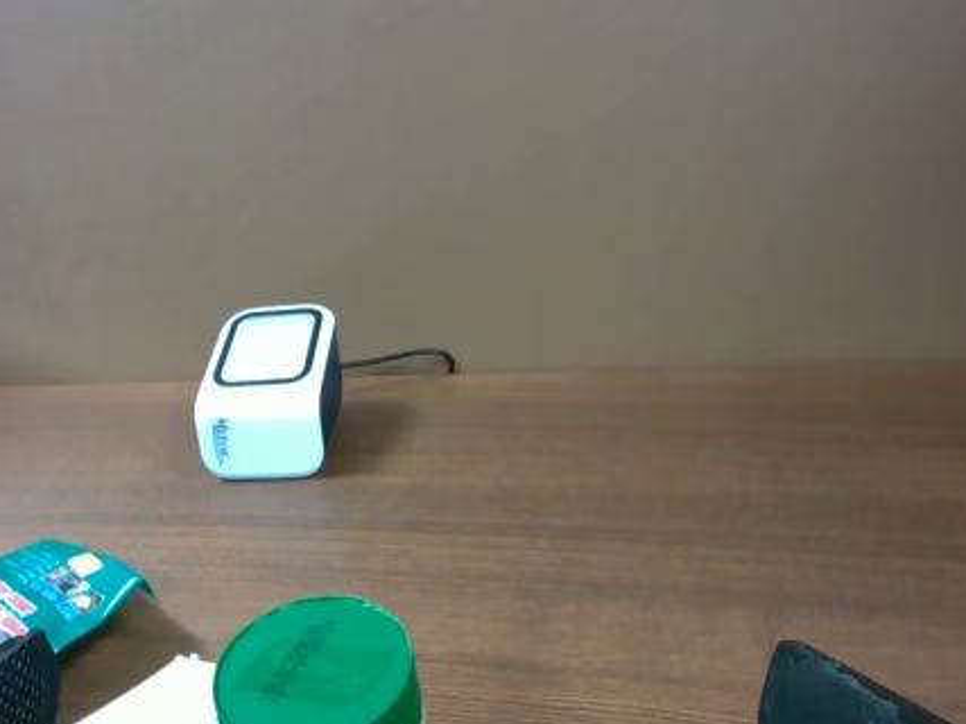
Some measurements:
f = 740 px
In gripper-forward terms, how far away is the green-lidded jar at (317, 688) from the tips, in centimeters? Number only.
9.8
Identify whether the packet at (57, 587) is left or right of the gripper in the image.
left
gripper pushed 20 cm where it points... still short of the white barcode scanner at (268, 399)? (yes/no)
yes
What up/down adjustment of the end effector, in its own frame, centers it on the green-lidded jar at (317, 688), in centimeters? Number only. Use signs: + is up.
-10.3
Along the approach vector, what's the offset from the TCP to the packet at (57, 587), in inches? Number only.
8.9
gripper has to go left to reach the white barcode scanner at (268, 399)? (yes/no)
yes
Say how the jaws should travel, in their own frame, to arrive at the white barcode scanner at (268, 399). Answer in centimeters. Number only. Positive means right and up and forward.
-9.8, -13.2, 38.1
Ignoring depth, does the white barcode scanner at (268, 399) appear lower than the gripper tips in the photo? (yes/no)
no
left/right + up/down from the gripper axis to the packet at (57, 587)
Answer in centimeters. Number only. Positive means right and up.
-18.0, -16.6
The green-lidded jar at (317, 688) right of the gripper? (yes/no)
no
